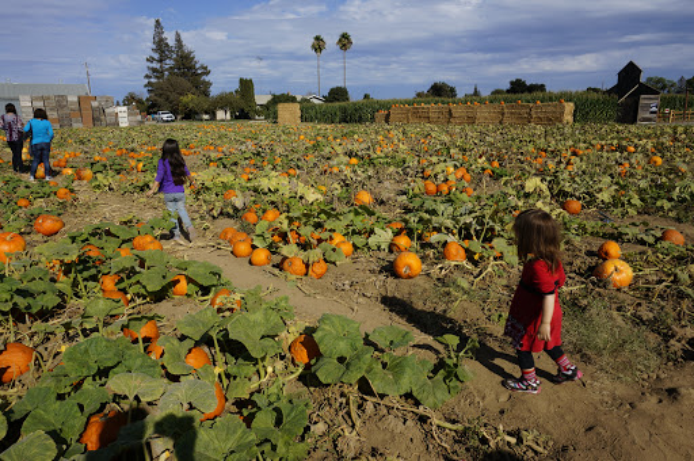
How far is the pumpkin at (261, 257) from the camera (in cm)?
545.7
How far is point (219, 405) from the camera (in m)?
2.751
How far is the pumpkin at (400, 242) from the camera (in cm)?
556.2
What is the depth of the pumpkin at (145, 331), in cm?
335.5
